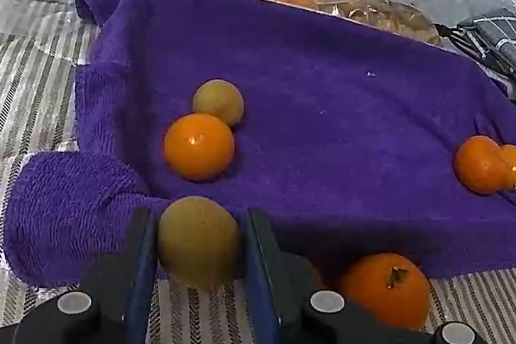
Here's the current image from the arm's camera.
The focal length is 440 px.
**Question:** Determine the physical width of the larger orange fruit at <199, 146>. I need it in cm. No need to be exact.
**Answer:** 3

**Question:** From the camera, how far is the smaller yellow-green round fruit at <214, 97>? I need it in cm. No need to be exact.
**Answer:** 23

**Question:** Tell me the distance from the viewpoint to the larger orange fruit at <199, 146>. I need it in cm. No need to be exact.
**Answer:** 19

